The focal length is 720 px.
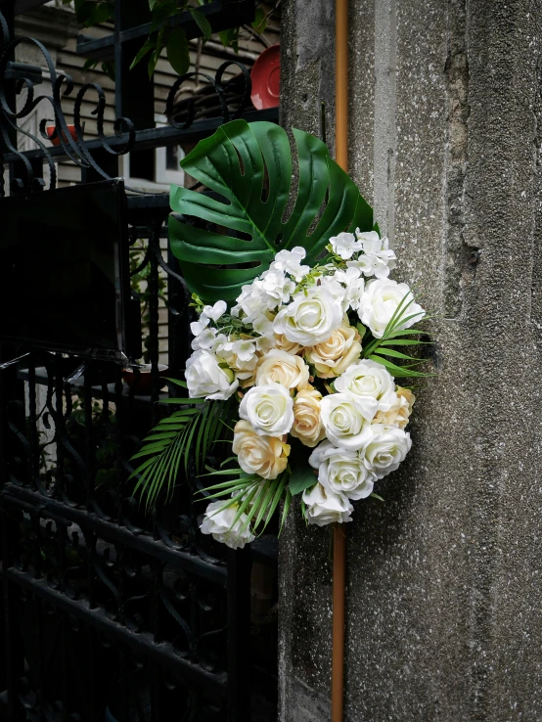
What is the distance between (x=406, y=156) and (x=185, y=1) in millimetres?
1218

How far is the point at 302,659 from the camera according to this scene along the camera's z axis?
171cm

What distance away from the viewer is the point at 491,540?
1.36 metres

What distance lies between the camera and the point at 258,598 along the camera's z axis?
3.23 m

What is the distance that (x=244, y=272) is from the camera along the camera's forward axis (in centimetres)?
151

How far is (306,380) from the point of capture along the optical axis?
51.6 inches

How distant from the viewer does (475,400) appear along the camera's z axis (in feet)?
4.37

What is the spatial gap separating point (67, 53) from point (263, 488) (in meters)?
5.58

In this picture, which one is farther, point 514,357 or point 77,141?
point 77,141

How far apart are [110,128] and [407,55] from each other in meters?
5.48

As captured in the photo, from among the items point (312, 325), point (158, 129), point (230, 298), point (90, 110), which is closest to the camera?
point (312, 325)

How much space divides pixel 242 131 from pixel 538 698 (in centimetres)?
133

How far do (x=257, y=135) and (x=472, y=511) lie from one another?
85 cm

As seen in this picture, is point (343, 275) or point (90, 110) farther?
point (90, 110)

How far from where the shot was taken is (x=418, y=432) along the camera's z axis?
1424 millimetres

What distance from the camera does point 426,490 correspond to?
142 centimetres

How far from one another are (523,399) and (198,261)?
2.33 ft

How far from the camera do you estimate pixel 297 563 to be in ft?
5.57

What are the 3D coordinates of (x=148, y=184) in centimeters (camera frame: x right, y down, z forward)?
(-113, -162, 660)

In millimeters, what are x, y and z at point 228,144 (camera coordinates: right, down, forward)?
(-87, -441, 1463)

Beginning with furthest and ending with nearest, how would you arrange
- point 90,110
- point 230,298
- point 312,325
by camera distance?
point 90,110 → point 230,298 → point 312,325

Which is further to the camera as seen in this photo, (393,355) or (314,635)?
(314,635)

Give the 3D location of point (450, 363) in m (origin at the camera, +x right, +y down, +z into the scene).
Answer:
(0.34, 0.00, 1.36)
